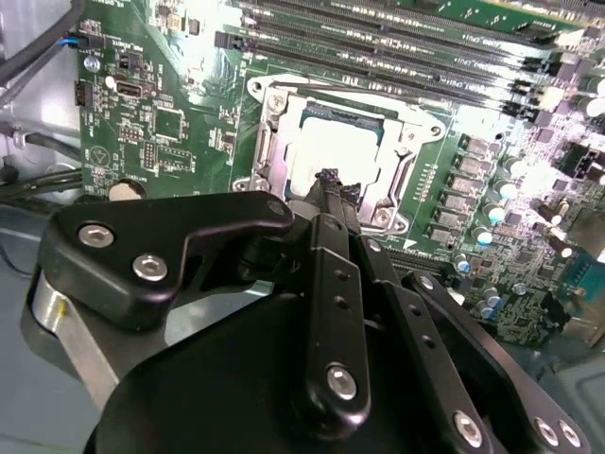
Camera-to-pixel <23, 150> range in centimeters?

23.8

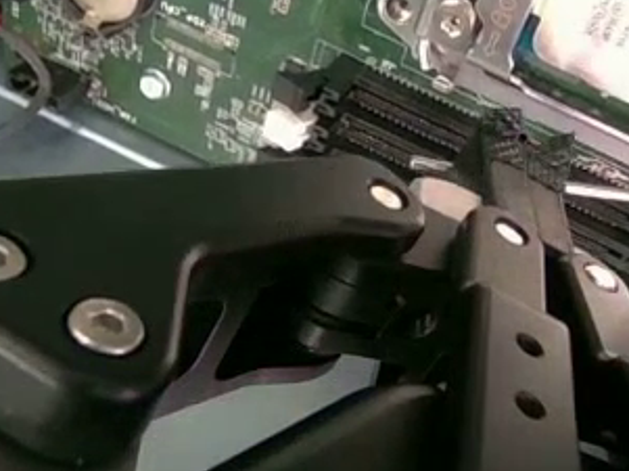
Camera-to-pixel <258, 143> range in centimeters?

20.9

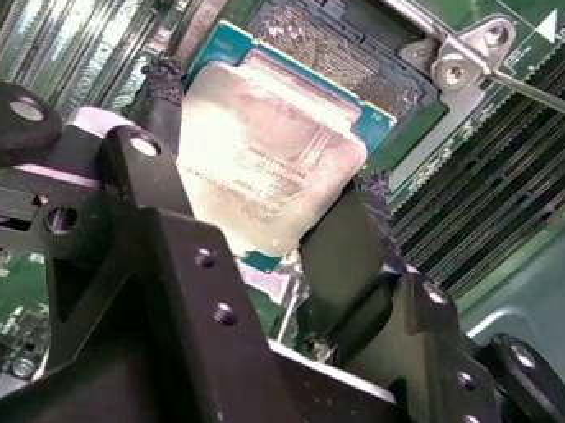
Camera-to-pixel <376, 128> range in centimeters?

15.1

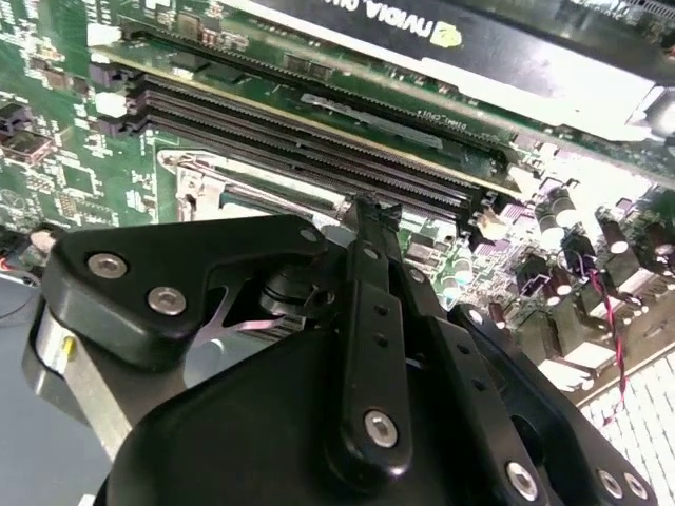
Camera-to-pixel <340, 70> range in centimeters?

14.1

